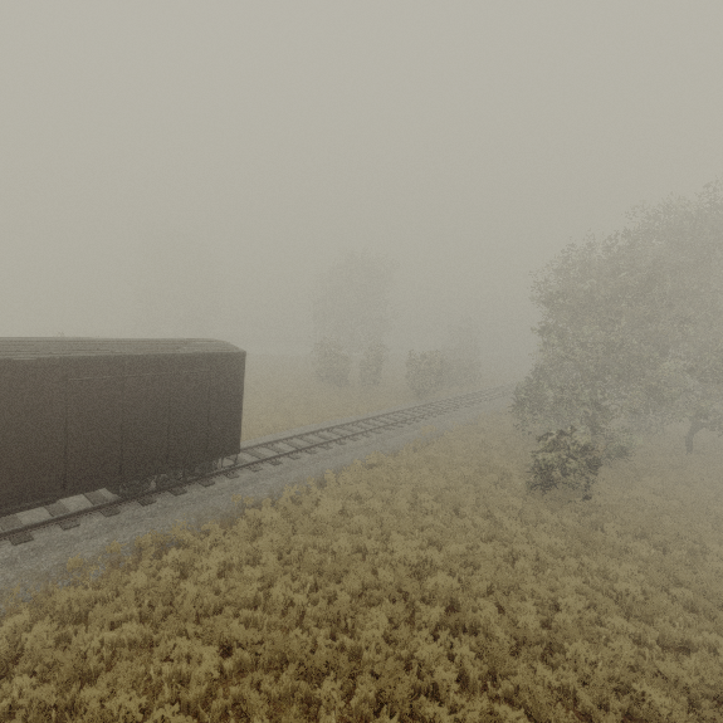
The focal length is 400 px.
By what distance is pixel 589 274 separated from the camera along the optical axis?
23992mm

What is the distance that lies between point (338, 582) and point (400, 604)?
1931mm

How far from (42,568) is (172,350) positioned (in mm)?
6167

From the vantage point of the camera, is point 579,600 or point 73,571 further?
point 579,600

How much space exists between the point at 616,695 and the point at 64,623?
37.5ft

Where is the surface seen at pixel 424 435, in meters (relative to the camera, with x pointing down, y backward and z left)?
(4.19, -23.15, -3.53)

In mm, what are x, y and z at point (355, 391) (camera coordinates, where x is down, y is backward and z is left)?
(2509, -33938, 577)

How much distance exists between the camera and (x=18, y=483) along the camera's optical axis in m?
9.39

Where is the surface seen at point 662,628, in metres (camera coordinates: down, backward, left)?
(6.24, -9.92, -7.03)

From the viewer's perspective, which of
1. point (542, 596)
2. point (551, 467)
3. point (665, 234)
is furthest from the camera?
point (665, 234)

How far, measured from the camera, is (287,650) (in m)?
8.22

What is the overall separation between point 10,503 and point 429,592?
10321mm

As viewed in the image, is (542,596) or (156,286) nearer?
(542,596)

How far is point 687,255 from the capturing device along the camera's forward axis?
2148 cm

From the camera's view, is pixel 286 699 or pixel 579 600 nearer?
pixel 286 699

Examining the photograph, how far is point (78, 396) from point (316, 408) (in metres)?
17.6

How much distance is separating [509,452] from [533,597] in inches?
450

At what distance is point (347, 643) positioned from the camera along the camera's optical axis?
8.71m

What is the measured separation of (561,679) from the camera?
8339 millimetres

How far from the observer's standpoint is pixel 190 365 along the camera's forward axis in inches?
489

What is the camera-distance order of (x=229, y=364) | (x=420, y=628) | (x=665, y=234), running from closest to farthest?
(x=420, y=628) < (x=229, y=364) < (x=665, y=234)
